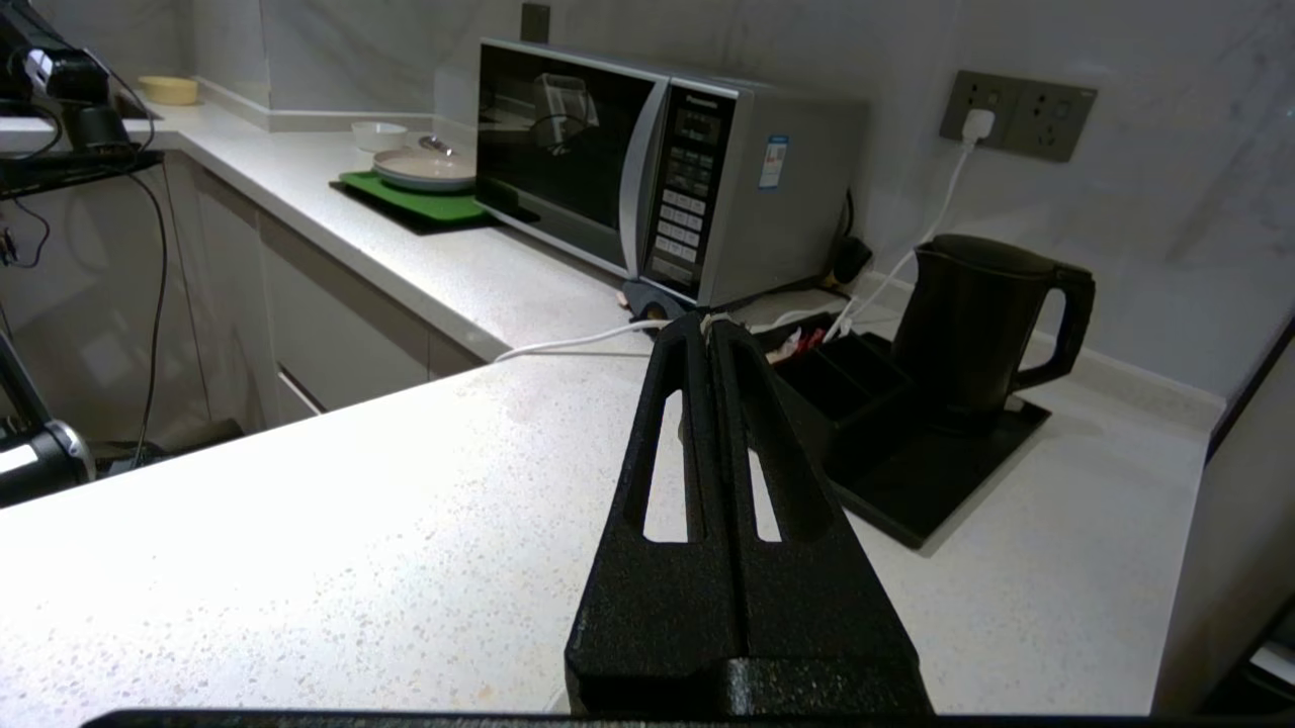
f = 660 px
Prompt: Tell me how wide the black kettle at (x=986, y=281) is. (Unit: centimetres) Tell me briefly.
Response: That'd be about 18.4 cm.

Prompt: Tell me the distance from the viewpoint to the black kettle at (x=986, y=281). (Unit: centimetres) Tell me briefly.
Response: The camera is 64.7 cm from the black kettle at (x=986, y=281).

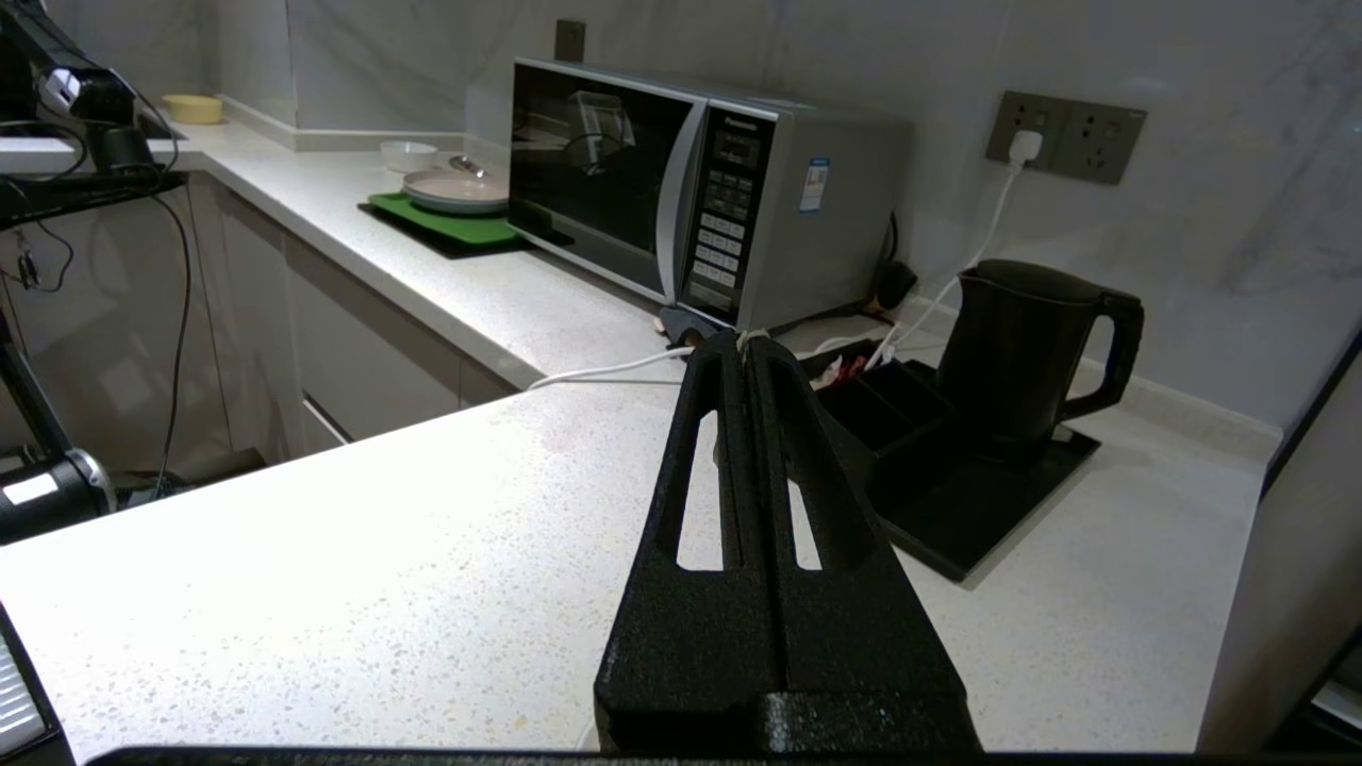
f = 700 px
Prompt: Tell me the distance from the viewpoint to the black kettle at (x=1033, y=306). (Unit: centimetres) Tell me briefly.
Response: The camera is 66.2 cm from the black kettle at (x=1033, y=306).

